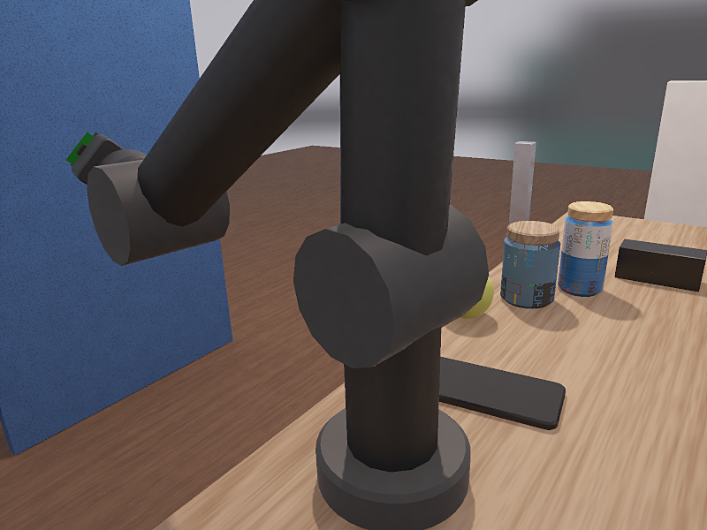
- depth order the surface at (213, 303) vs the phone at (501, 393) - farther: the surface at (213, 303)
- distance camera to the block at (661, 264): 0.741 m
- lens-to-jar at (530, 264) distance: 0.665 m
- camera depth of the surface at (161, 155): 0.418 m
